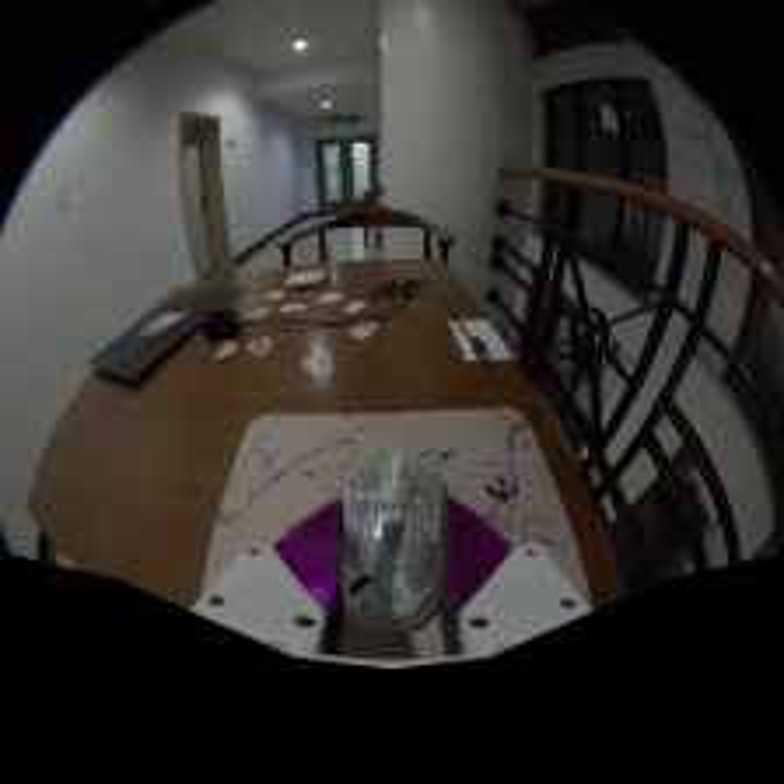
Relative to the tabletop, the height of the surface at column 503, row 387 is 0.0 cm.
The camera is 20.1 cm above the tabletop.
